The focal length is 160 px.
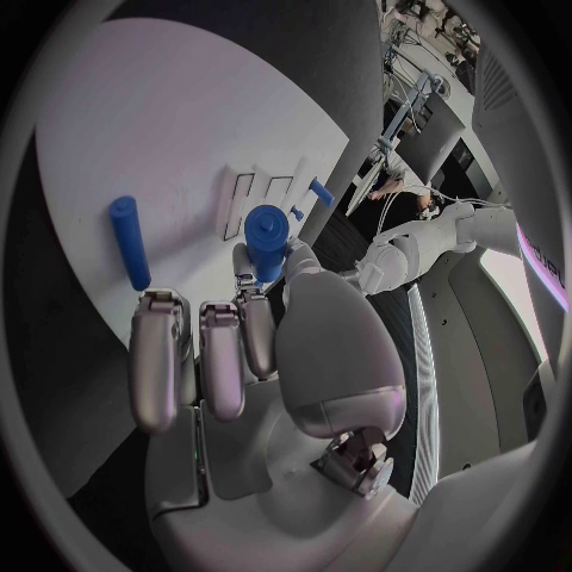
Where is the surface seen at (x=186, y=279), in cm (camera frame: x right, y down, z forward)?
(-9.2, -0.4, 13.9)

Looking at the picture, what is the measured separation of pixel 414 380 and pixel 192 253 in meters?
2.22

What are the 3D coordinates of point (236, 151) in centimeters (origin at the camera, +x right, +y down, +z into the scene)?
(-3.2, -7.7, 9.7)

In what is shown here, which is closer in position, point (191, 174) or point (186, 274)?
point (191, 174)

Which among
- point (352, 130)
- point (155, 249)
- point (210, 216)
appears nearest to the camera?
point (155, 249)

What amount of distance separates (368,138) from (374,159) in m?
1.29

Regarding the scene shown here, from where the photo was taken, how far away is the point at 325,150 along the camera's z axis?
0.20 meters

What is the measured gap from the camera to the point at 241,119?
0.08 meters

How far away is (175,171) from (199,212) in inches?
1.46

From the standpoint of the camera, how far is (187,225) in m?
0.10

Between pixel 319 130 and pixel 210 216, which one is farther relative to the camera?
pixel 319 130

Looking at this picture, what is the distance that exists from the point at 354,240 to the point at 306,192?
220.8 centimetres

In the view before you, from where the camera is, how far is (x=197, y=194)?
0.10 meters

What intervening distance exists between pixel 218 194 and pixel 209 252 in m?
0.05

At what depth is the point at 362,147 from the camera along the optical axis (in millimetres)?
352

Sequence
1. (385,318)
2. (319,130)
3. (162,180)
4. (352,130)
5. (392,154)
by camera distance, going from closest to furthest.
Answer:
(162,180) < (319,130) < (352,130) < (392,154) < (385,318)

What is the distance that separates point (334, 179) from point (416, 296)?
9.995 ft

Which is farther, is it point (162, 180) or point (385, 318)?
point (385, 318)

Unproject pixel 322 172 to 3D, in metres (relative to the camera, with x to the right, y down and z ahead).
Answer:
(0.069, -0.154, 0.242)

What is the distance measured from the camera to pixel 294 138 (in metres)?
0.14

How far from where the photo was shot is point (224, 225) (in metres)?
0.13

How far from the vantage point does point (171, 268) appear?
11.4 centimetres

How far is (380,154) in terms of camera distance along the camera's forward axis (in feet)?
3.65
